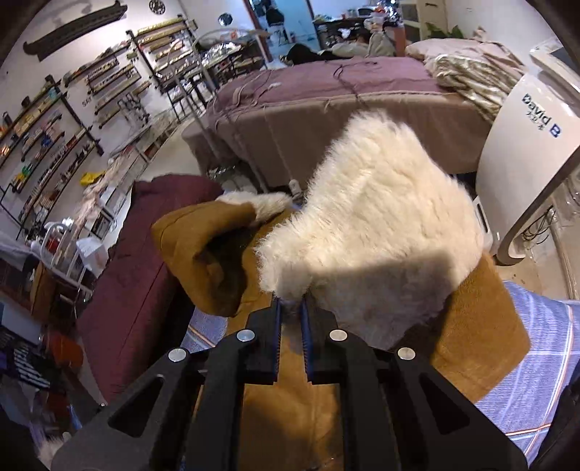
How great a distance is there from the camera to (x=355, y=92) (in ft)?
2.503

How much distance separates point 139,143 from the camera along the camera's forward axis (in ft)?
7.938

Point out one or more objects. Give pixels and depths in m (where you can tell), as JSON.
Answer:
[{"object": "purple-covered bed", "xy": [326, 98], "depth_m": 0.789}, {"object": "sleeve", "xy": [207, 253], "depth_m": 0.311}, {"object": "white appliance", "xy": [525, 151]}]

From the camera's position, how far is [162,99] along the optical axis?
279.5 cm

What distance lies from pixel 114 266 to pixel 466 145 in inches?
54.27

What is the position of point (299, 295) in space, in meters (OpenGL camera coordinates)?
(0.005, -0.030, -0.106)

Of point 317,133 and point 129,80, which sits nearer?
point 317,133

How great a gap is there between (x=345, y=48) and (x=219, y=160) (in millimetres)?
1658

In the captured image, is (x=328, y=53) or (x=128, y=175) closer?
(x=328, y=53)

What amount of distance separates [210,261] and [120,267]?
279 mm

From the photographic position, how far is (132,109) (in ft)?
7.651

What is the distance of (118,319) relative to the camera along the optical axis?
30.7 centimetres

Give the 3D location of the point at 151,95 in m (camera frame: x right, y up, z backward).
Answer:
(-2.233, 2.260, -2.588)

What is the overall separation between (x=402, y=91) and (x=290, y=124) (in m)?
0.507

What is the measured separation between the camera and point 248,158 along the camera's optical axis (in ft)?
3.603

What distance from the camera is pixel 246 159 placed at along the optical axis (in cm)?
111.1

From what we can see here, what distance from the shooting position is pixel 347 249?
0.388ft

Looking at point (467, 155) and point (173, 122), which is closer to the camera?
point (467, 155)
